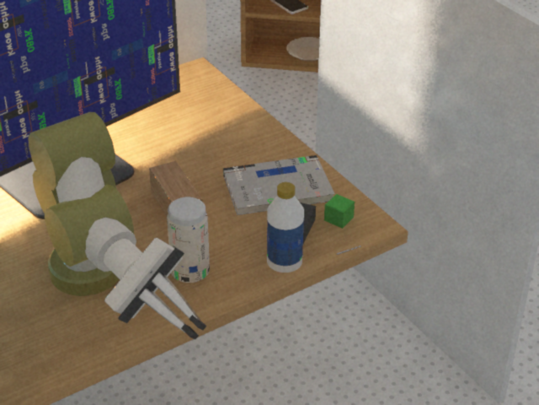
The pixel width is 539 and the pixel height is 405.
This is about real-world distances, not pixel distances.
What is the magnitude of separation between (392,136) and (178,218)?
880 millimetres

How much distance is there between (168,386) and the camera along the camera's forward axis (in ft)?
8.08

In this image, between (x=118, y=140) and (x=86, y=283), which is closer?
(x=86, y=283)

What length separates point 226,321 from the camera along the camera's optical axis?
67.79 inches

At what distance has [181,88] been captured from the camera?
7.363 ft

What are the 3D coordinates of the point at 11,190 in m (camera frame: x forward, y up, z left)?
(1.944, 0.023, 0.482)

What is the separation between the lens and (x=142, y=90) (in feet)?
6.62

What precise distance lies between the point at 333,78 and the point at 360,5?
25.0 centimetres

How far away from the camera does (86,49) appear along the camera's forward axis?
73.67 inches

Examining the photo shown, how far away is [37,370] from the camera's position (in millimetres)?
1605

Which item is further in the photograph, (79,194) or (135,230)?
(135,230)

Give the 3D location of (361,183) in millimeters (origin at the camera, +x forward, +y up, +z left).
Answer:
(2612, 47, -231)

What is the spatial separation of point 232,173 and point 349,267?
308 mm

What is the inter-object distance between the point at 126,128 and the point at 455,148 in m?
0.70

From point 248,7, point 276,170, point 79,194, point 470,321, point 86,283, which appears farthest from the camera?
point 248,7

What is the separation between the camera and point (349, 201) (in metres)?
1.88

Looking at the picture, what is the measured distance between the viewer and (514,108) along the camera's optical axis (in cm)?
202.9
